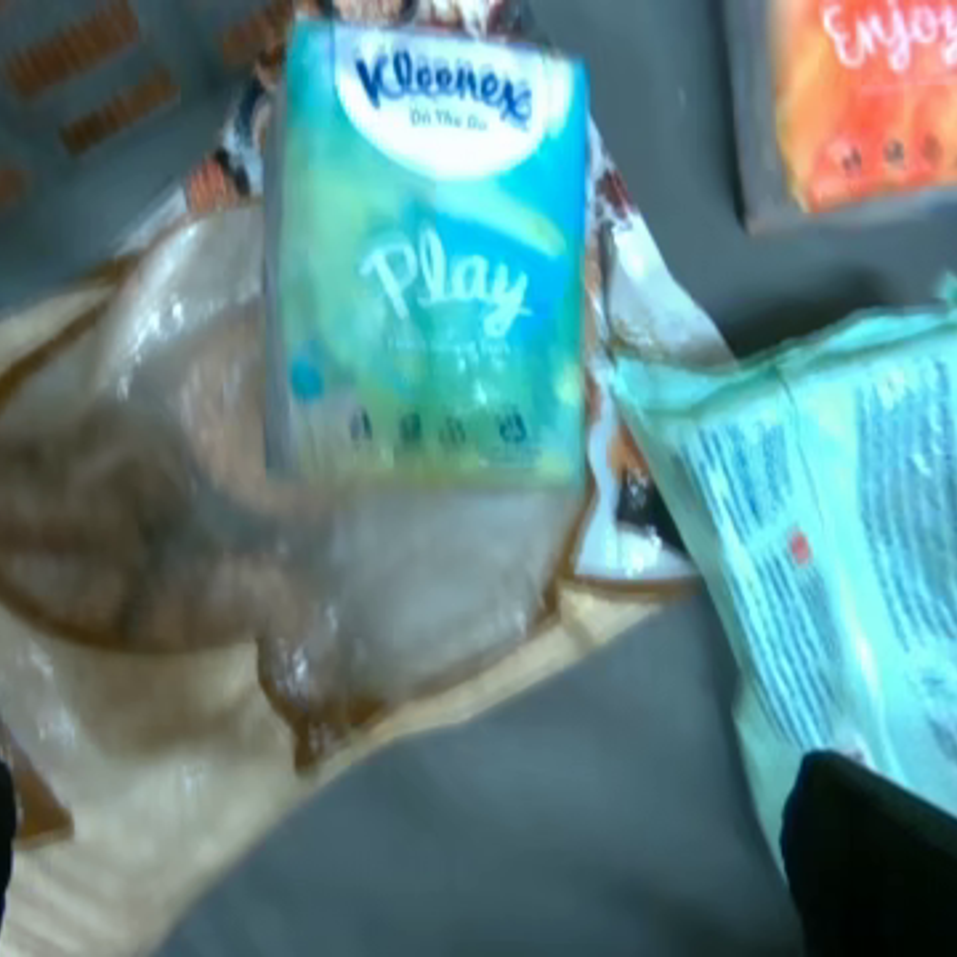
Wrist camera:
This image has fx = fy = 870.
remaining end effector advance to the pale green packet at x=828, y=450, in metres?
approx. 0.083 m
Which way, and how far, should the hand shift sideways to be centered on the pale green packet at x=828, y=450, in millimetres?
85 mm right
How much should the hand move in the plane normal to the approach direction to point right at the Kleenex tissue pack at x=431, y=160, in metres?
0.006 m right / 0.058 m up
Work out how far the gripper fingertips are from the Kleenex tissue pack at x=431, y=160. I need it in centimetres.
approx. 9.3 cm
